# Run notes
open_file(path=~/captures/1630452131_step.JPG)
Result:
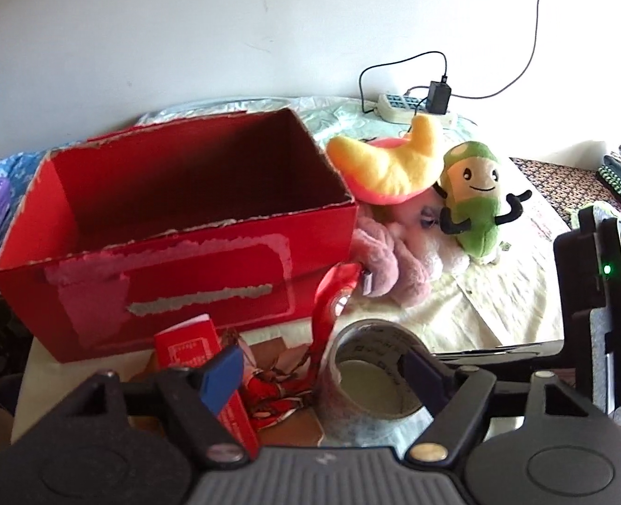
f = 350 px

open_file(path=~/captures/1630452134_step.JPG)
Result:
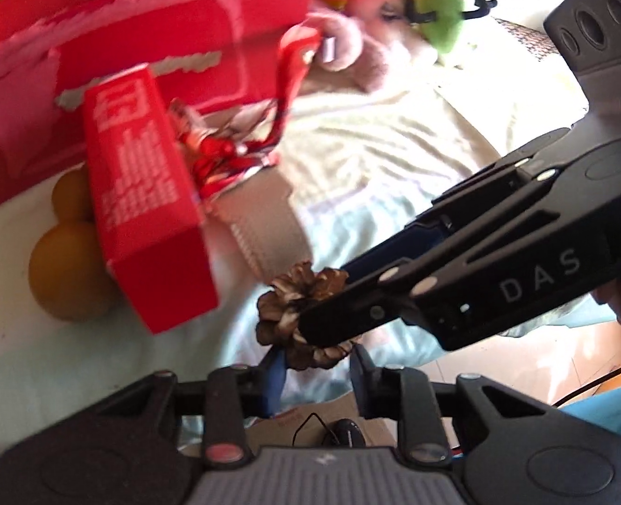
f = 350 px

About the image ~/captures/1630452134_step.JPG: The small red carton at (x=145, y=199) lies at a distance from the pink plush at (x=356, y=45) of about 8 inches.
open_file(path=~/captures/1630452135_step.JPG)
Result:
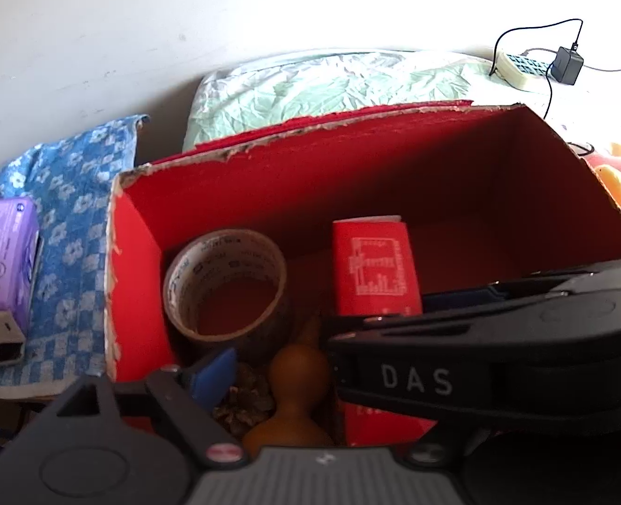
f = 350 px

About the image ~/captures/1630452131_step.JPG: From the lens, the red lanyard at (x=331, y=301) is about 10 inches away.
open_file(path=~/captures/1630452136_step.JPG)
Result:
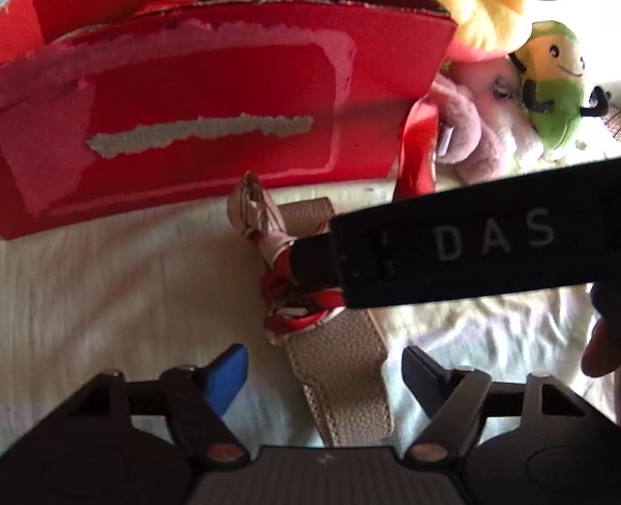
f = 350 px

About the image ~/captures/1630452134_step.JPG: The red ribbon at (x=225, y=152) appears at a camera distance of 7 inches.
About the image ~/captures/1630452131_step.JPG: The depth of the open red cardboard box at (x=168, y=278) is 9 inches.
